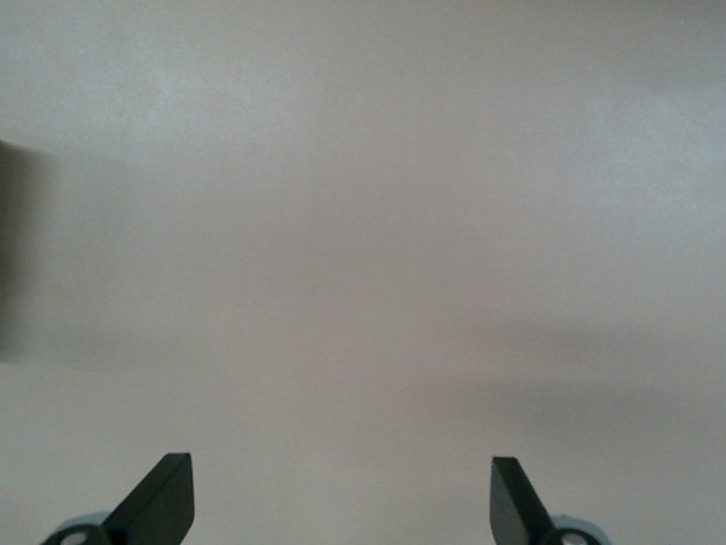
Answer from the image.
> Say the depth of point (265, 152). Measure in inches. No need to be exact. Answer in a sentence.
The picture puts point (265, 152) at a depth of 22 in.
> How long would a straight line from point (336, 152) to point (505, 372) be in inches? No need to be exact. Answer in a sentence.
The estimated distance from point (505, 372) to point (336, 152) is 12 in.
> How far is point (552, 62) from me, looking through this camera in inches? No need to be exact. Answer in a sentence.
Point (552, 62) is at a depth of 21 in.
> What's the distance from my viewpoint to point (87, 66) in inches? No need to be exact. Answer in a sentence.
As far as I can tell, point (87, 66) is 22 in from the camera.
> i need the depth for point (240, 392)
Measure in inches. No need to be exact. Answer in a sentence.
The distance between the lens and point (240, 392) is 24 in.
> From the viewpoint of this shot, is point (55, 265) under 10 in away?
nope
